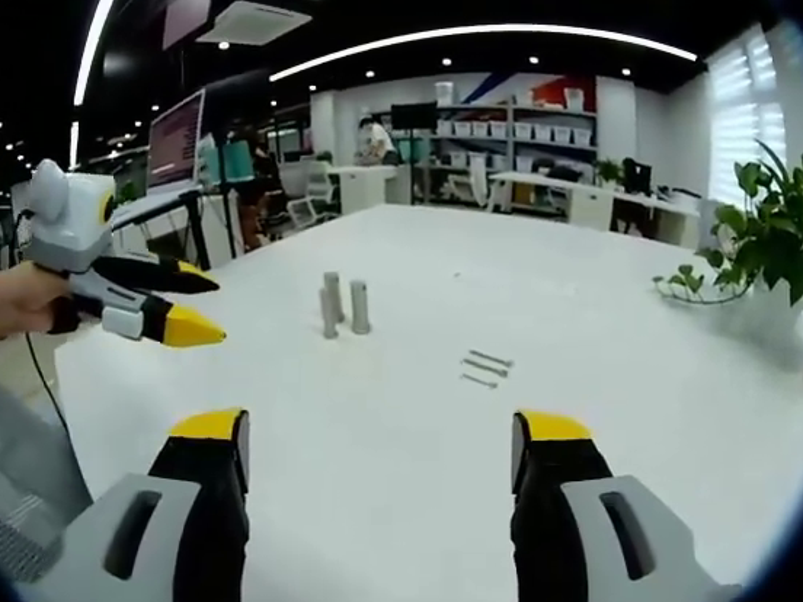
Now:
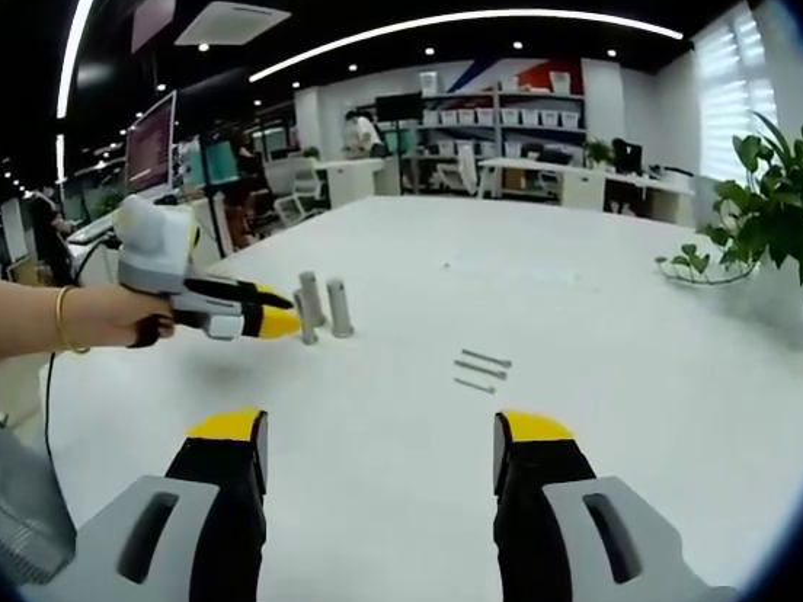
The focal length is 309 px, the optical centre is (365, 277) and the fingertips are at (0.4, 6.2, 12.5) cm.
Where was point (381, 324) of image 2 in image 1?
[396, 324]
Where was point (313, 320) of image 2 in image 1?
[334, 317]
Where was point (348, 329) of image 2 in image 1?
[366, 326]
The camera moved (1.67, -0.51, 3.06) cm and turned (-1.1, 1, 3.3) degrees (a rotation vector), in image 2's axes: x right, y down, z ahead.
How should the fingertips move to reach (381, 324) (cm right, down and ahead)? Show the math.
Same point in image 1: (396, 324)
Lens distortion: small
Corrected for the turn = (396, 324) rotated by (1.1, -1, -3.3) degrees = (393, 316)
Shift in x = 393 - 381 = 12 px
Pixels from centre = 393 - 365 = 28 px
Depth = (focal length × move right - pixels from centre × move ahead) / shift = (309 × 1.67 - 28 × 3.06) / 12 = (516.03 - 85.68) / 12 = 430.35 / 12 = 35.9 cm
Right of the camera ≈ 1.9 cm
Down from the camera ≈ 5.6 cm
From the fingertips = (right, down, depth) - fingertips = (1.9, 5.6, 35.9) - (0.4, 6.2, 12.5) = (1.5, -0.6, 23.4) cm
Between the fingers? no
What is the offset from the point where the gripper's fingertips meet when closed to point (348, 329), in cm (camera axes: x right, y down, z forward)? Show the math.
Same point in image 1: (366, 326)
Lens distortion: small
Corrected for the turn = (366, 326) rotated by (1.1, -1, -3.3) degrees = (363, 320)
Shift in x = 363 - 348 = 15 px
Pixels from centre = 363 - 365 = -2 px
Depth = (focal length × move right - pixels from centre × move ahead) / shift = (309 × 1.67 - (-2) × 3.06) / 15 = (516.03 - (-6.12)) / 15 = 522.15 / 15 = 34.8 cm
Right of the camera = (x - centre x) × depth / focal length = (348 - 365) × 34.8 / 309 = -1.9 cm
Down from the camera = (y - centre y) × depth / focal length = (329 - 277) × 34.8 / 309 = 5.9 cm
From the fingertips = (right, down, depth) - fingertips = (-1.9, 5.9, 34.8) - (0.4, 6.2, 12.5) = (-2.3, -0.3, 22.3) cm
Between the fingers? no
